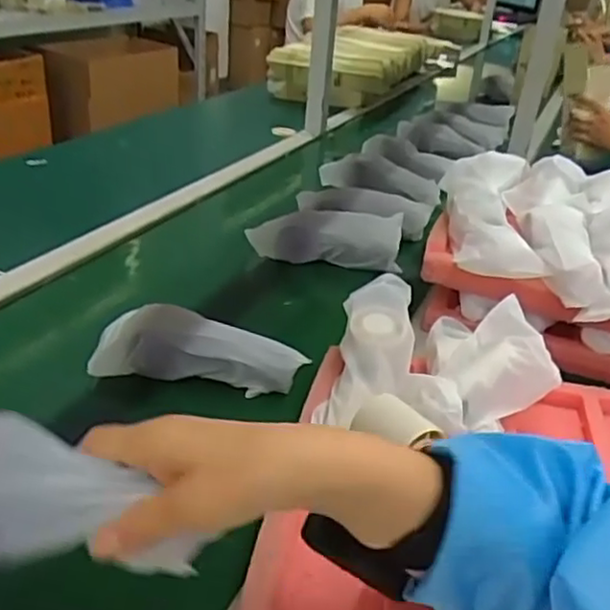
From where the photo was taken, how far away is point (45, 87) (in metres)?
2.383

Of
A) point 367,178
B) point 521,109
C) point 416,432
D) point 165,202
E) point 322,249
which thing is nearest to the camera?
point 416,432

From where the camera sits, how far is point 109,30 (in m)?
2.598

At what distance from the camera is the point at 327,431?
346 millimetres

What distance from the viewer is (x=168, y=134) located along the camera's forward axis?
1.229 meters

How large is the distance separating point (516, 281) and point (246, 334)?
10.84 inches

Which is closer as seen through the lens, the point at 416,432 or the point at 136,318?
the point at 416,432

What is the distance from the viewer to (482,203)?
29.50 inches

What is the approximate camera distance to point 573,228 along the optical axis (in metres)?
0.706

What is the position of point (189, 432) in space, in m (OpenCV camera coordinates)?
(-0.057, 0.063, 0.337)

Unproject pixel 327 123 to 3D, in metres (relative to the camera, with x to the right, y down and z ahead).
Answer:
(0.049, -0.387, 1.434)

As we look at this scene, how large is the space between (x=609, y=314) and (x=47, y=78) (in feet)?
7.439

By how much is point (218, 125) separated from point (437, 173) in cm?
43.9

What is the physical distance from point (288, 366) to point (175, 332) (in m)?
0.107

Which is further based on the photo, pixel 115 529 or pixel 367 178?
pixel 367 178

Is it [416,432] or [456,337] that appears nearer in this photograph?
[416,432]

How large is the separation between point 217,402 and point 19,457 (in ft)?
1.019

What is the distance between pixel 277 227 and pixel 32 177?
445mm

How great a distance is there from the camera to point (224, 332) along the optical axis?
62.7 cm

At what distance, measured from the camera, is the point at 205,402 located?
2.062ft

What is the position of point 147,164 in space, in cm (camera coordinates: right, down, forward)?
(-27.7, -24.8, 120.9)

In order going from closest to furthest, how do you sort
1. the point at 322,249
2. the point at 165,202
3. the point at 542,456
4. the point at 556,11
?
the point at 542,456 < the point at 322,249 < the point at 165,202 < the point at 556,11

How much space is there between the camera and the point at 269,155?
1.224 metres
